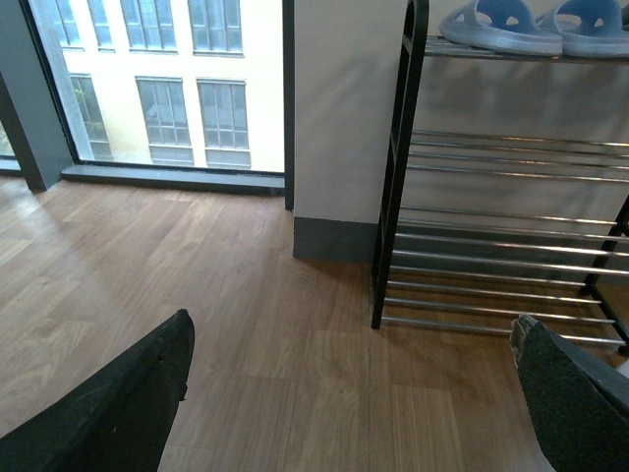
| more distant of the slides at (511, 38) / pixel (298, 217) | pixel (298, 217) |
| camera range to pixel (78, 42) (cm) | 121.6 |
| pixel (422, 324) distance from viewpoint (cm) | 78.2 |
